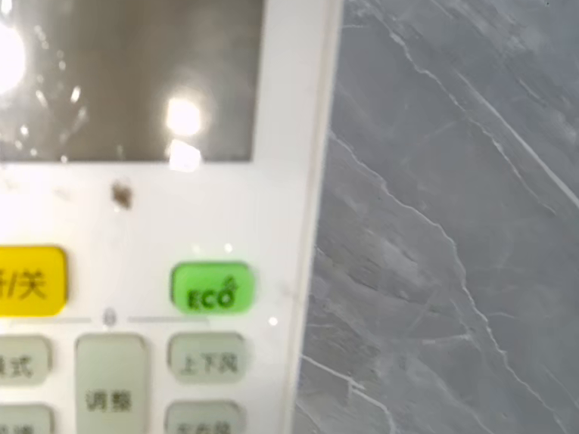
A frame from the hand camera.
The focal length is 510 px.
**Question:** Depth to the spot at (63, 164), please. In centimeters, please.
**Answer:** 5.5

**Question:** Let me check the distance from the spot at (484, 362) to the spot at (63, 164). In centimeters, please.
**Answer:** 32.4

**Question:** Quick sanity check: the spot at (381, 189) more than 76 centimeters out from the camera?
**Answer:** no

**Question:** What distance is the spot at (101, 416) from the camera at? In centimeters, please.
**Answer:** 6.5

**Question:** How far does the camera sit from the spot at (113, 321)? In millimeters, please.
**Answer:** 63

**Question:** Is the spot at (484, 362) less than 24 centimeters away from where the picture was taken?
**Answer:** no

